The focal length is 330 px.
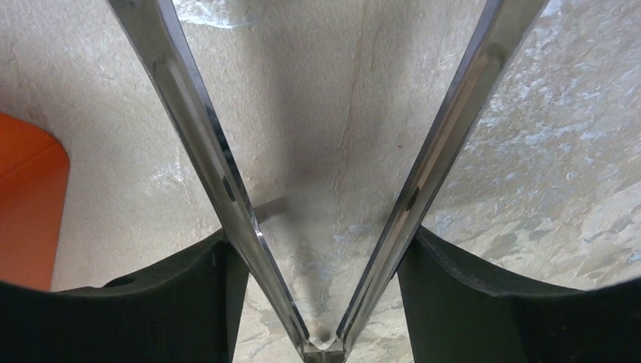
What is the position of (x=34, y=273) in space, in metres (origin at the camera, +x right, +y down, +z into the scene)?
(-0.132, 0.039, 0.146)

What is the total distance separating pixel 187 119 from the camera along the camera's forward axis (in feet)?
0.283

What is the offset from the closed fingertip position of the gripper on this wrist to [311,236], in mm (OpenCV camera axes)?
(-6, 9, 9)

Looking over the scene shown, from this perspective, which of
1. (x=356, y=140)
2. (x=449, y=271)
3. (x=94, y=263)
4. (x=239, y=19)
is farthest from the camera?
(x=94, y=263)

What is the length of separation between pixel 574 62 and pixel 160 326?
0.151 m

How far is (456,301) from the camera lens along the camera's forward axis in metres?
0.079

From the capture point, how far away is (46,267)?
155 millimetres

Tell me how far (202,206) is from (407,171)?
3.60 inches

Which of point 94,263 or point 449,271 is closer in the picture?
point 449,271

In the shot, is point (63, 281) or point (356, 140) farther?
point (63, 281)

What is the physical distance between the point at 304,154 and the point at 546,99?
0.095 metres

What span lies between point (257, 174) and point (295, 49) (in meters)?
0.053

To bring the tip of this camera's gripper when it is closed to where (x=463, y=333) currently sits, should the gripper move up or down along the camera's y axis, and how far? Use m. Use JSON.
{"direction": "down", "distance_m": 0.019}

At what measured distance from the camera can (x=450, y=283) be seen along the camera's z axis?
0.271 ft

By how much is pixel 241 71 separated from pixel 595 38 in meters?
0.123

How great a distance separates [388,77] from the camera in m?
0.118

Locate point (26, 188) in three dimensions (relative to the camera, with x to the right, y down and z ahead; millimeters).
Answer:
(-105, 1, 114)

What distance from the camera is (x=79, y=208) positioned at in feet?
0.482

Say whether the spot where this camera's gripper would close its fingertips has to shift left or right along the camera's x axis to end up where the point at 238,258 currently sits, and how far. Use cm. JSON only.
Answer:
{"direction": "left", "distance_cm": 3.1}

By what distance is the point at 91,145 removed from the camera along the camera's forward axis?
130 mm

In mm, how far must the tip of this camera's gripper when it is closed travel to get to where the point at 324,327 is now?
86

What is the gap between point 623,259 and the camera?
172 mm

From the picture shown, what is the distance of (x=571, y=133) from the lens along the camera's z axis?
0.132 metres

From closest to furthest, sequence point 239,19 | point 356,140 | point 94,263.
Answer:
1. point 239,19
2. point 356,140
3. point 94,263

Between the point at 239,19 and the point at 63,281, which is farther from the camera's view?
the point at 63,281

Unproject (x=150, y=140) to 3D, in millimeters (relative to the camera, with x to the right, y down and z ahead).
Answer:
(-70, -19, 129)

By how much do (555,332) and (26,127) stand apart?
0.171 m
